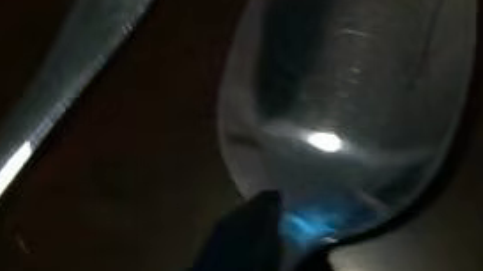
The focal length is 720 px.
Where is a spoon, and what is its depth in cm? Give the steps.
Pixel: (351, 46)
Edges: (244, 9), (467, 88)
Size in the image = sqrt((467 - 244)**2 + (88 - 9)**2) = 237 px
Real size ~ 4.1 cm
Distance from the camera = focal length * real size / size in the image = 720 * 4.1 / 237 = 12.5 cm
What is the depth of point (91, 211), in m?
0.121
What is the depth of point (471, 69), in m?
0.116
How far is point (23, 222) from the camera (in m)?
0.124
